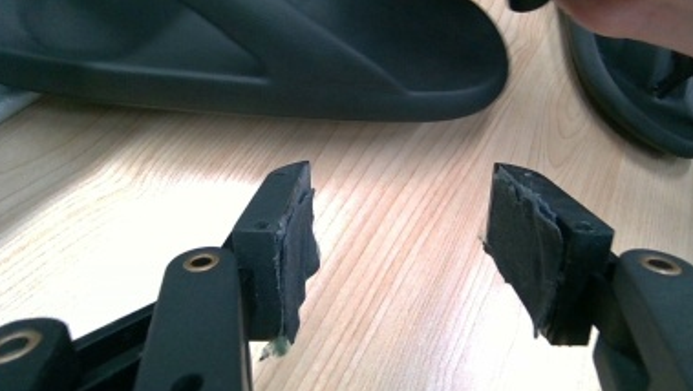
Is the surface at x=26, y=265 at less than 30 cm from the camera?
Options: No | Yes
Yes

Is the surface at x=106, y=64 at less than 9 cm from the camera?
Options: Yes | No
No

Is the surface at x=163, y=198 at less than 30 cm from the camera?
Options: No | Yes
Yes

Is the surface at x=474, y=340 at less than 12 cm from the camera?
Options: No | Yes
No

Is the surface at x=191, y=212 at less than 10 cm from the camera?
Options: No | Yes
No

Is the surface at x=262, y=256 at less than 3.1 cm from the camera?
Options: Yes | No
No

